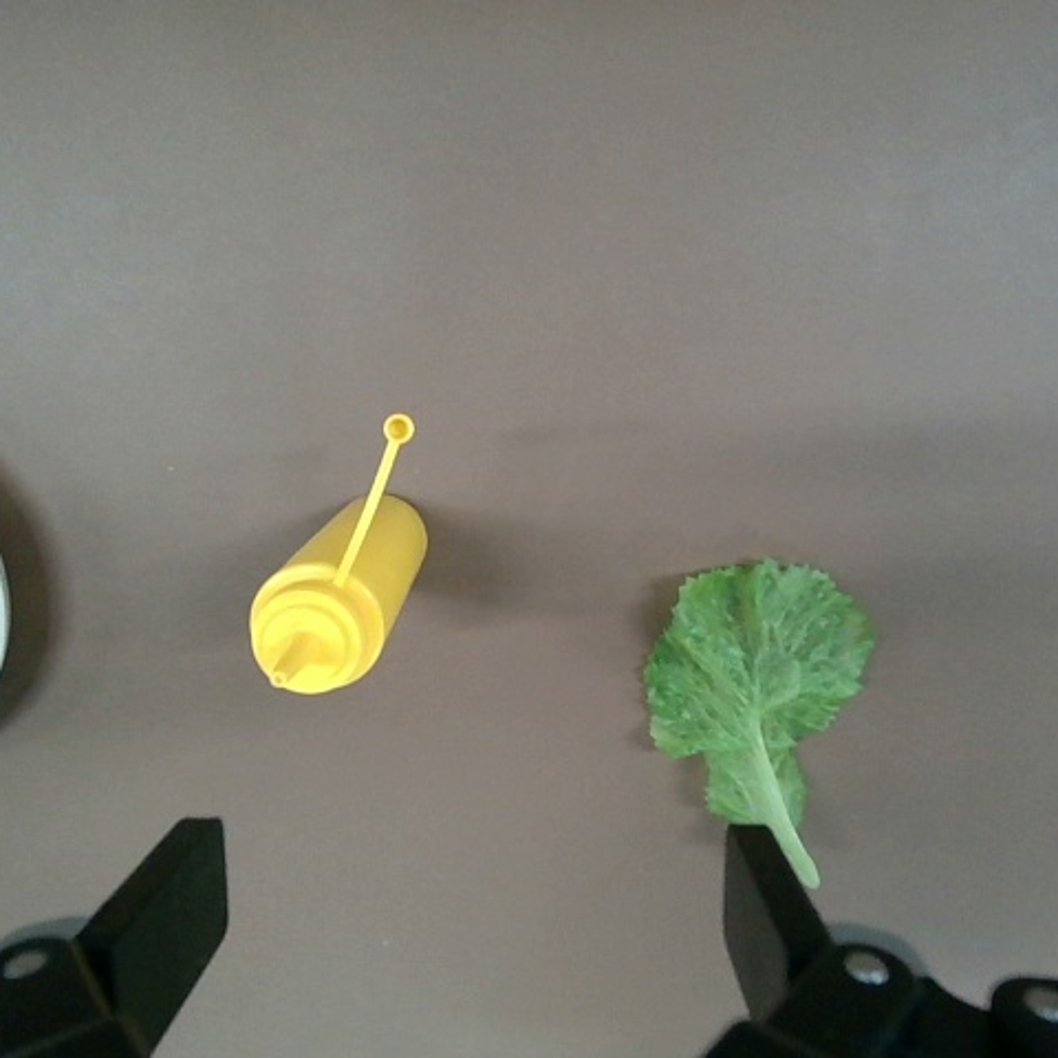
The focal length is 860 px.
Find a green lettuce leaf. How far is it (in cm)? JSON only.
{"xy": [761, 651], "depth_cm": 43.4}
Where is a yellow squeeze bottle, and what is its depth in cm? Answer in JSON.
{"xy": [325, 611], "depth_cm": 28.8}
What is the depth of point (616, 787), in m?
0.47
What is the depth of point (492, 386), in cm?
41.9
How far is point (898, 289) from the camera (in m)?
0.41
